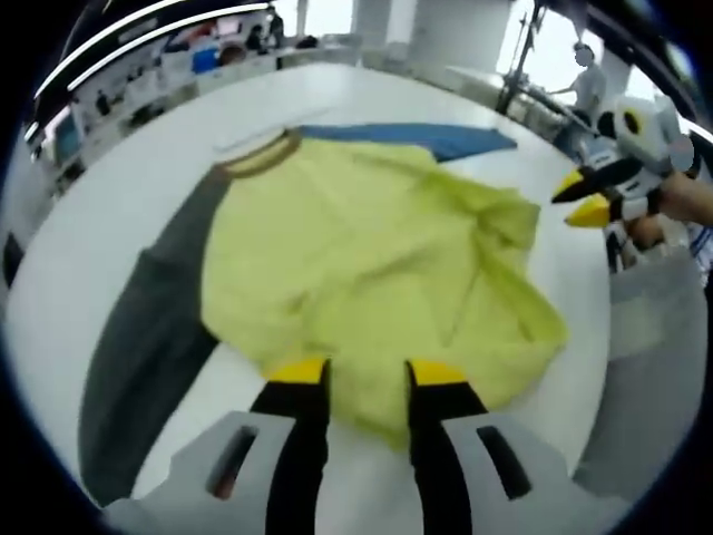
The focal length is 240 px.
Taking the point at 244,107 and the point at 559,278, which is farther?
the point at 244,107

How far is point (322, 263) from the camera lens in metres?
0.178

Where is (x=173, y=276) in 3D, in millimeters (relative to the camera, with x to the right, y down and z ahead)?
(-167, 15, 156)

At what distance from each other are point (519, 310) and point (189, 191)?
1.231 ft

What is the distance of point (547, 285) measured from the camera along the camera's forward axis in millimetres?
192

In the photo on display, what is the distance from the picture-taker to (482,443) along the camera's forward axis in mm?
47

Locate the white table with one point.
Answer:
[100, 223]

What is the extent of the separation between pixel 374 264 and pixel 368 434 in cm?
12.2

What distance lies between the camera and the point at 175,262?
16.5 cm

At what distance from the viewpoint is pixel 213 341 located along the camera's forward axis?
0.444 feet

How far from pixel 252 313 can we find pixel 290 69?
1035 millimetres

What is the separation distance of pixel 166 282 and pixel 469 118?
25.10 inches

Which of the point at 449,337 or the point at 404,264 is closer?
the point at 449,337

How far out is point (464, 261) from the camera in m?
0.191

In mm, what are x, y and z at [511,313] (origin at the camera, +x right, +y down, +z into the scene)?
(122, 44, 166)

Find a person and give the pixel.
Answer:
(585,78)

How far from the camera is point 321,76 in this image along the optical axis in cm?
60.8

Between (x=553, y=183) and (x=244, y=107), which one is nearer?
(x=553, y=183)

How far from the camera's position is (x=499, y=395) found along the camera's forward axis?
0.372 feet
